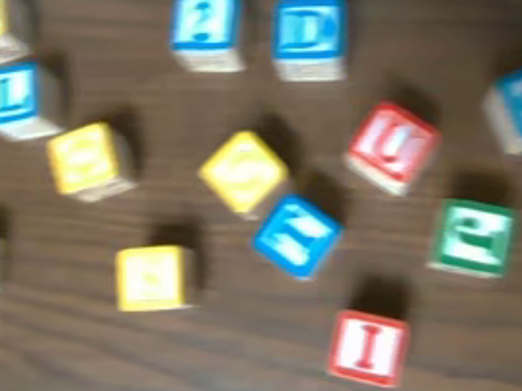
Planning a pinch grasp on the yellow-topped cube at column 244, row 172: how wide is it? Round it. 3 centimetres
